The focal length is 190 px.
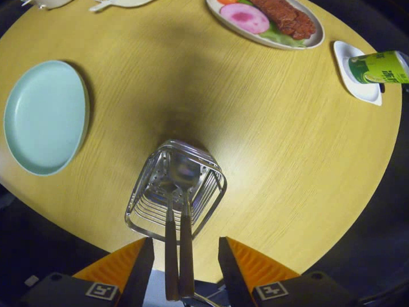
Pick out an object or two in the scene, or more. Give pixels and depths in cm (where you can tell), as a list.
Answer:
- wire cutlery holder [176, 190]
- spoon [186, 230]
- pale blue plate [46, 118]: 22.3 cm
- green bottle [384, 68]
- small white dish [355, 91]
- table [276, 145]: 25.7 cm

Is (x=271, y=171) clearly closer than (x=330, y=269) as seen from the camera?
Yes

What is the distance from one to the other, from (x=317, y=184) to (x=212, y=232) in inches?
8.02

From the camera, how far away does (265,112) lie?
0.813ft

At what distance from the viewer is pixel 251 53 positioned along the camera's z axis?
9.17 inches

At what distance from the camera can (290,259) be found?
1.045 feet

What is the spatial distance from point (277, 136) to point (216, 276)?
34.8 centimetres

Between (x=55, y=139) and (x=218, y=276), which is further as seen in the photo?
(x=218, y=276)

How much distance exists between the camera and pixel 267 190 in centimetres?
27.2

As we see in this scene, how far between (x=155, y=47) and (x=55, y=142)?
232mm

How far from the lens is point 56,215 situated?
0.879 ft

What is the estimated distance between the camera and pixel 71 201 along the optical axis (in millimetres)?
262

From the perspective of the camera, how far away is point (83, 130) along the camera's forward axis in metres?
0.22

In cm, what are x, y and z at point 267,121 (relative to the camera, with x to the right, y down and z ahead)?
(8.8, -5.2, 25.0)

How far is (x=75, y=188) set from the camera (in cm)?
25.7

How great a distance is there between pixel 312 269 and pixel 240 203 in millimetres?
350

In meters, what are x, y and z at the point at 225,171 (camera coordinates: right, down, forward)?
(0.030, 0.030, 0.263)

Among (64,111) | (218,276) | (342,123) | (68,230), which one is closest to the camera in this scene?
(64,111)
